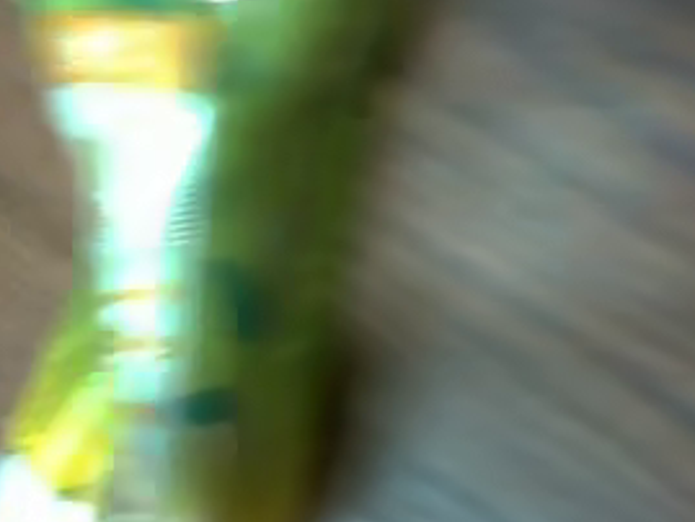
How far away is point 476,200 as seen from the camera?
0.463ft

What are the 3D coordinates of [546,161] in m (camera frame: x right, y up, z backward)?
(0.030, 0.015, -0.137)

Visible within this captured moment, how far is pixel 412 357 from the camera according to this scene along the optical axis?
0.490ft

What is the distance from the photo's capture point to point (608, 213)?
135 millimetres

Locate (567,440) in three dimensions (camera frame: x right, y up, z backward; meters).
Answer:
(0.036, -0.030, -0.143)

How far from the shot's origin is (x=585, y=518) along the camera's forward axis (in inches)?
5.66

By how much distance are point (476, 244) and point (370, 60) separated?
35 mm

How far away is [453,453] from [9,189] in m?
0.106

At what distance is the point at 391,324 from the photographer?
15.0cm

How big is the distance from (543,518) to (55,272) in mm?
108

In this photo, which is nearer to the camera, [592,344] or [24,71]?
[592,344]

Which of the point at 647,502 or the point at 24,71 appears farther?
the point at 24,71

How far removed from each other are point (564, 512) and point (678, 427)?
0.93 inches

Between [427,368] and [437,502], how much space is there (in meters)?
0.025

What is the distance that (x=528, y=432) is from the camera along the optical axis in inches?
5.69

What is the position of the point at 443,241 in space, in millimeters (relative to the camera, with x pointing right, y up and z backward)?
(15, 3, -144)

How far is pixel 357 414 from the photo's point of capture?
0.155 metres

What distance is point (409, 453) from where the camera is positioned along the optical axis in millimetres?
152

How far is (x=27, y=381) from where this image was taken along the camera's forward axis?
181mm

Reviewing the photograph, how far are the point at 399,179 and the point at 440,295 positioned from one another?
0.021m
